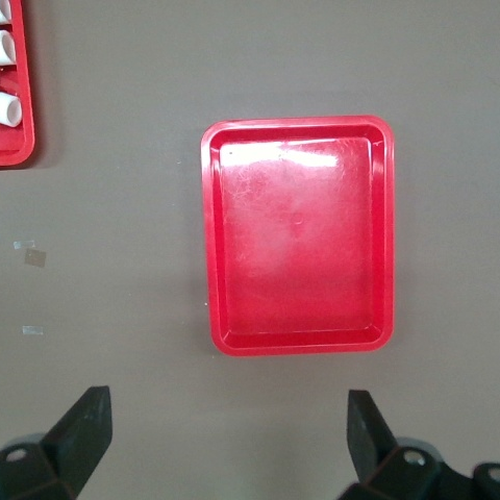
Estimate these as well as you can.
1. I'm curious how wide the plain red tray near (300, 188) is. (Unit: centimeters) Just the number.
26.2
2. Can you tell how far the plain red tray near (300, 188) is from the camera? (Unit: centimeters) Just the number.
58.4
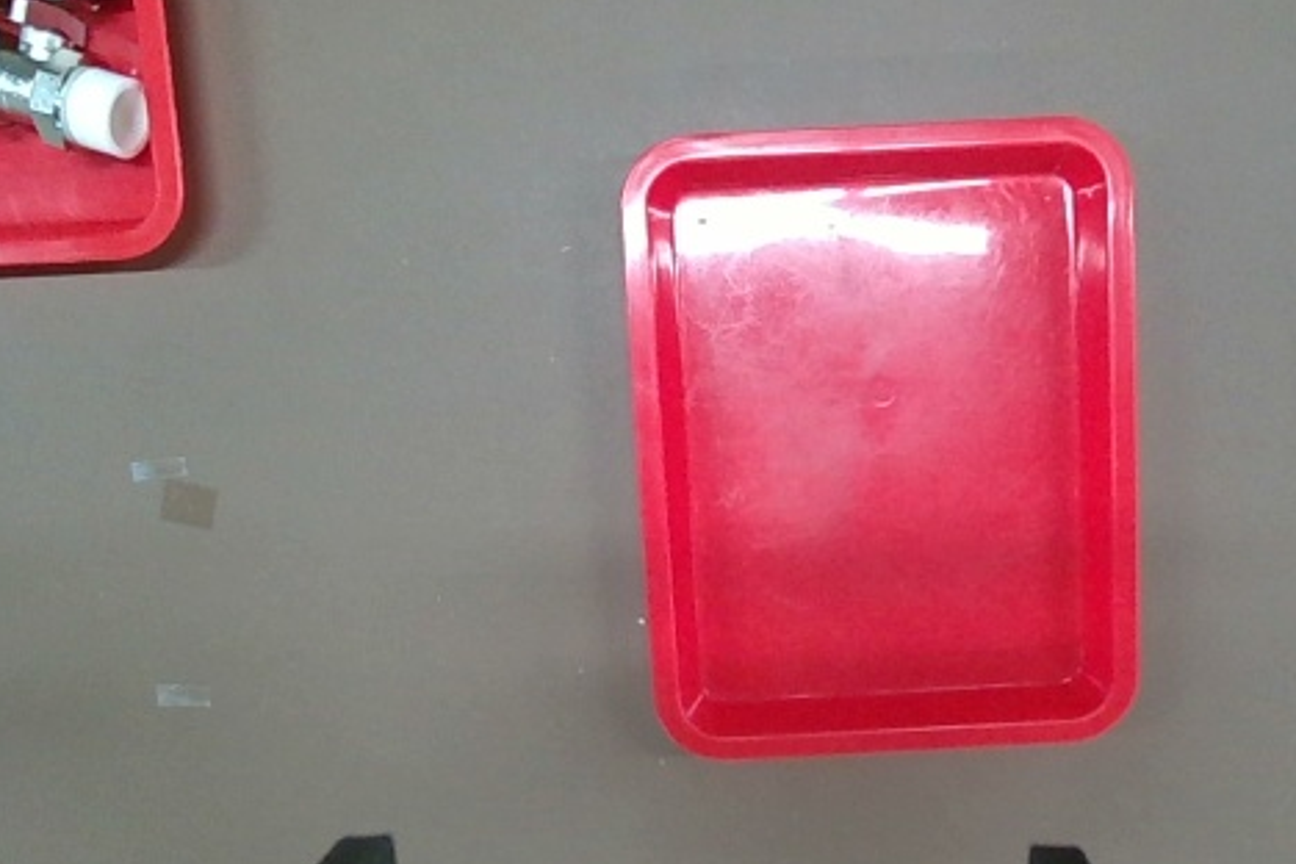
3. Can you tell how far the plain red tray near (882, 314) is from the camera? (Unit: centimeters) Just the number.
58.7
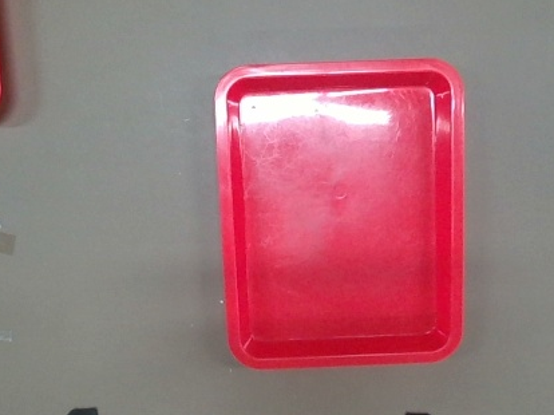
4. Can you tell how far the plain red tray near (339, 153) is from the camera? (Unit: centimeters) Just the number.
58.2
